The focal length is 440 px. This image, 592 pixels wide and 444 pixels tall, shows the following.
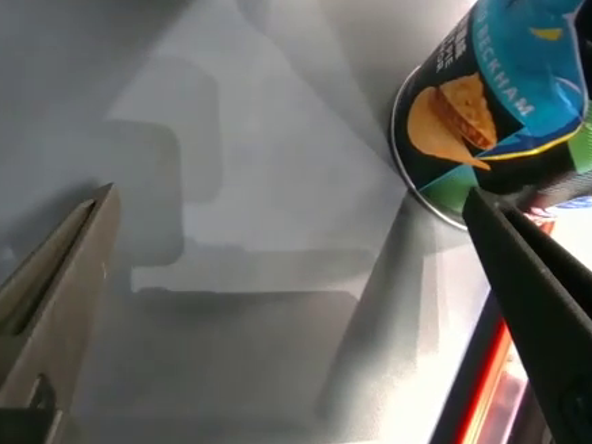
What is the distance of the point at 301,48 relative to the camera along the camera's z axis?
0.15m

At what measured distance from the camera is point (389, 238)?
144mm

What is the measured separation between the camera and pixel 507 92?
11.3cm

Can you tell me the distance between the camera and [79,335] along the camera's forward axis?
95 mm

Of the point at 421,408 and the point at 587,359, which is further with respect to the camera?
the point at 421,408

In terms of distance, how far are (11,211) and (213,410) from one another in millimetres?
83

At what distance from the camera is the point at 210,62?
0.479 feet

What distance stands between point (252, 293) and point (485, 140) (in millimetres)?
78

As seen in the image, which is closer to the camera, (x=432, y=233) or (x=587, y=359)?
(x=587, y=359)

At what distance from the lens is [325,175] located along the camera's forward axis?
0.471 feet

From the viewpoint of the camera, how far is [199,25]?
14.8 centimetres

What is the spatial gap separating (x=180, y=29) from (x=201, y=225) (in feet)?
0.22

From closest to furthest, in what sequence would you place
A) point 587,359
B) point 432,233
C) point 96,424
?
point 587,359
point 96,424
point 432,233

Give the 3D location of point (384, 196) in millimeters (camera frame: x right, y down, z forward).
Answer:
(28, -8, 146)

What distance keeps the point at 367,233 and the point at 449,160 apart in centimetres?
3.3

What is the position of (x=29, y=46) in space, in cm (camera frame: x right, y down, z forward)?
(-8.7, -5.7, 13.8)

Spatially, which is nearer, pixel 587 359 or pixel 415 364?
pixel 587 359

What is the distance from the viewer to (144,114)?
0.14 m

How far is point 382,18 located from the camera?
0.16 m

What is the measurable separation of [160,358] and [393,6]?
5.63 inches

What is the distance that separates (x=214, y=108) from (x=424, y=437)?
121 mm

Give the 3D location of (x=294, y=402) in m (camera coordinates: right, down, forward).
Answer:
(-0.001, 0.052, 0.128)

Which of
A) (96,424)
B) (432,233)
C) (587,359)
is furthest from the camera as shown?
(432,233)
